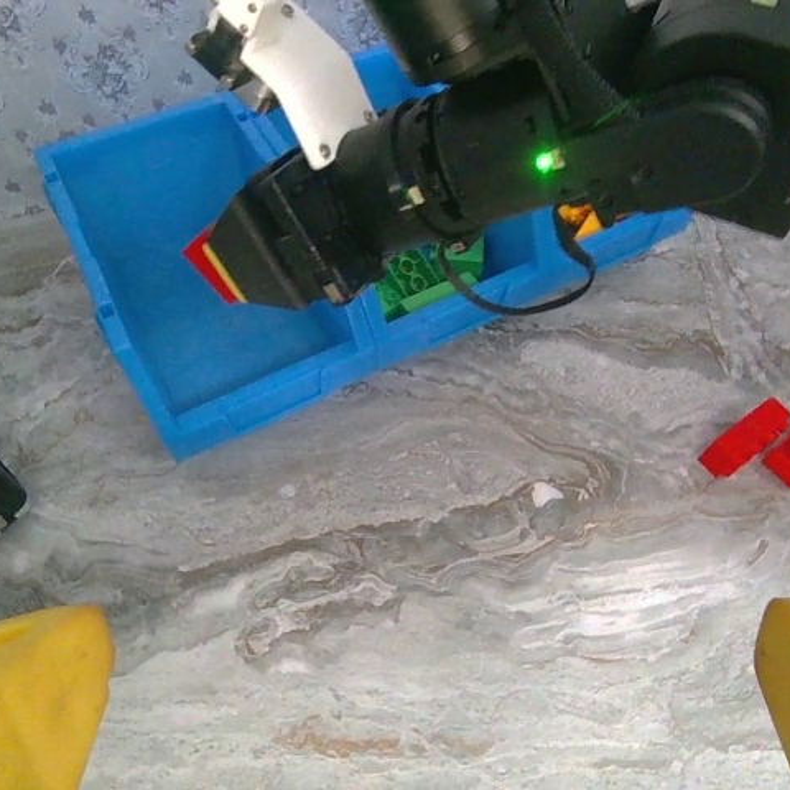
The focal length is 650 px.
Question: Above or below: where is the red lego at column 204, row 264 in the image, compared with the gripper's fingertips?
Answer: In the image, the red lego at column 204, row 264 is above the gripper's fingertips.

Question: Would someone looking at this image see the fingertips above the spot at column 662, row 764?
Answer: Yes.

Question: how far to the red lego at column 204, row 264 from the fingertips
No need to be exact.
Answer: Distance is 0.27 metres.

